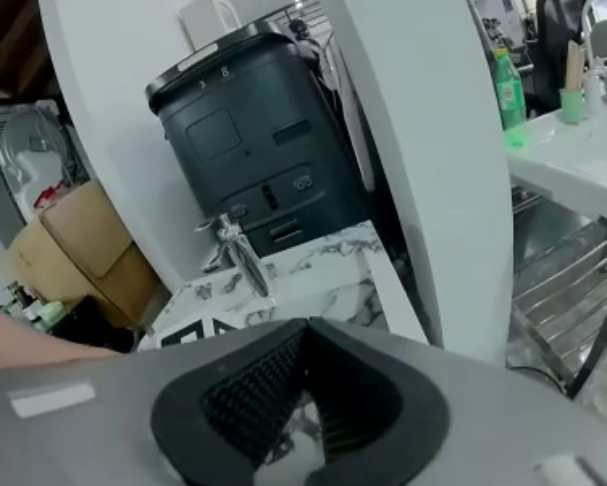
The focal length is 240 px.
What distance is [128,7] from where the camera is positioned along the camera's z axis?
0.714 meters

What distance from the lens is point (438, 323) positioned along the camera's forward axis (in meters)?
0.597

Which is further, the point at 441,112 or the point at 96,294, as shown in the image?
the point at 96,294

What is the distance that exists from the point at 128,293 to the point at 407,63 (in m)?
0.985

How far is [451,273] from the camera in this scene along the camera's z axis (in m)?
0.493

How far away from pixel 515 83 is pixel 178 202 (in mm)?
1153

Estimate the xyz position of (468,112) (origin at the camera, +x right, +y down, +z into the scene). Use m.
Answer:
(0.288, -0.218, 0.331)

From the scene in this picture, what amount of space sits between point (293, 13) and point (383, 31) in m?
5.672

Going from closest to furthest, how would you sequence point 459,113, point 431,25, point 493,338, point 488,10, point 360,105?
point 431,25 → point 459,113 → point 493,338 → point 360,105 → point 488,10

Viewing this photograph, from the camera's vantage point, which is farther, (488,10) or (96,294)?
(488,10)

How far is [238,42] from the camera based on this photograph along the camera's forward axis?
49.9cm

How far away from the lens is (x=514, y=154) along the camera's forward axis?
0.401m

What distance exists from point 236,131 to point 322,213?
1.205 feet

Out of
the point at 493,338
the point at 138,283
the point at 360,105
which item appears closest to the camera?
the point at 493,338

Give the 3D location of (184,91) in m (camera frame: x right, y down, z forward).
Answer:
(-0.365, -0.445, 0.605)

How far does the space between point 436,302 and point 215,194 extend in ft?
2.336

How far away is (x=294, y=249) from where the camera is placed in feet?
1.561

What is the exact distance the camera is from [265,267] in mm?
442

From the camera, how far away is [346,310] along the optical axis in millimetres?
412

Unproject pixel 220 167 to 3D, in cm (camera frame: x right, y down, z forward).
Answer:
(-26.1, -23.1, 71.2)

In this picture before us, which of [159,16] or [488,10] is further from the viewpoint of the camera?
[488,10]

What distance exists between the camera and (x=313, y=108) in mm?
653

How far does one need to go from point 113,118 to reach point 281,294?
83.8 cm
